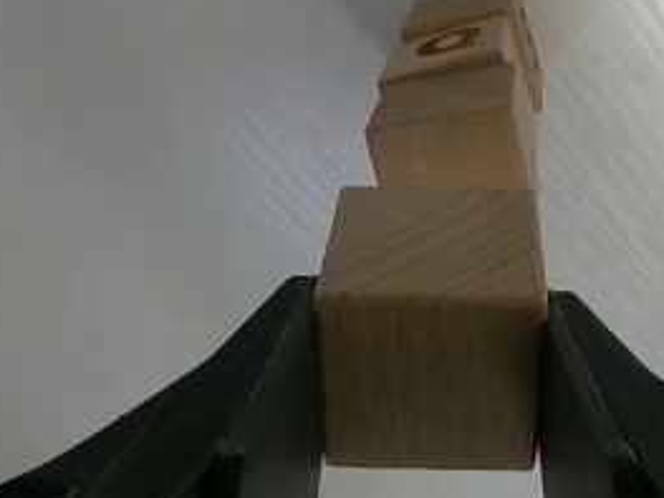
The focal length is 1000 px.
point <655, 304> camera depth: 29.6cm
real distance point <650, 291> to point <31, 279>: 19.8cm
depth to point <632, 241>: 28.8cm
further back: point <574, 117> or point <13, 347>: point <13, 347>
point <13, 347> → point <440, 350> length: 25.1cm
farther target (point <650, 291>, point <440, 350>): point <650, 291>
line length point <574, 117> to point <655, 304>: 6.5cm
